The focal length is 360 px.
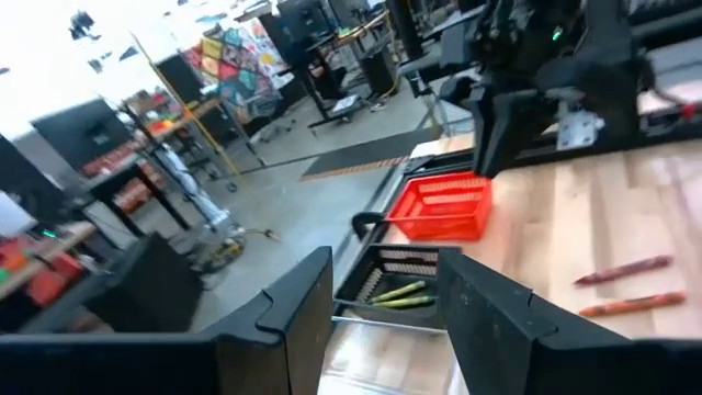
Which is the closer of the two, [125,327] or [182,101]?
[125,327]

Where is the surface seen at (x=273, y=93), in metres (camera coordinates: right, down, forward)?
(-1.281, -1.701, 5.644)

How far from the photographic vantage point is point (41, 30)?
418.6 centimetres

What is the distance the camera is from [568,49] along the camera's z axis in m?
0.32

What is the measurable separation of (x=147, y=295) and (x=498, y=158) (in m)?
2.26

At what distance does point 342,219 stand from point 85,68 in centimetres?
423.5

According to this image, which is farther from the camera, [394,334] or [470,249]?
[470,249]

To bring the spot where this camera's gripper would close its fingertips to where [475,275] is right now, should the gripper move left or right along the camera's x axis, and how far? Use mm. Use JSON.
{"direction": "right", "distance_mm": 19}

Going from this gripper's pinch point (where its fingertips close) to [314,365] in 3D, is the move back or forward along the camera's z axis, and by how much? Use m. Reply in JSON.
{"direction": "back", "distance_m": 0.032}

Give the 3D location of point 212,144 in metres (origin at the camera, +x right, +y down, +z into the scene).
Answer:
(-1.717, -0.683, 4.286)

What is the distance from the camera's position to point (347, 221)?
251.6cm

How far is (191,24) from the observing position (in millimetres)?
5034

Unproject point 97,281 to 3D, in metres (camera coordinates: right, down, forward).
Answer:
(-1.527, 0.480, 2.088)

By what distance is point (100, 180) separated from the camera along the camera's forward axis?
107.56 inches

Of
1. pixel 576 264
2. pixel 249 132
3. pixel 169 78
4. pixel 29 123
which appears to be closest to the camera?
pixel 576 264

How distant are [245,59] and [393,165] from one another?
3691mm

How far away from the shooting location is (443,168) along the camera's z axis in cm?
71.5

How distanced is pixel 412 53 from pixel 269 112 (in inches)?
194.86

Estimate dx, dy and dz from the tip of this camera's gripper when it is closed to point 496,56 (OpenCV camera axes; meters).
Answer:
(0.111, -0.142, 0.191)

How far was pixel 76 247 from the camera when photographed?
2321 mm

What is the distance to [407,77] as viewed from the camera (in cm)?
102.8

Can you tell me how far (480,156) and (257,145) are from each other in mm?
5663

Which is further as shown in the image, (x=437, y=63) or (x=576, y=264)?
(x=437, y=63)

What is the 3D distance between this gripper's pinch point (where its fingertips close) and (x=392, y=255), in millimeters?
425

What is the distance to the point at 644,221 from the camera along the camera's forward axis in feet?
1.38

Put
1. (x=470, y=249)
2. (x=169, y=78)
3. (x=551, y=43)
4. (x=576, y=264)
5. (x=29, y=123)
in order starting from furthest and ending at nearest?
1. (x=169, y=78)
2. (x=29, y=123)
3. (x=470, y=249)
4. (x=576, y=264)
5. (x=551, y=43)

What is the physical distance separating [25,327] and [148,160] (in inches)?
70.96
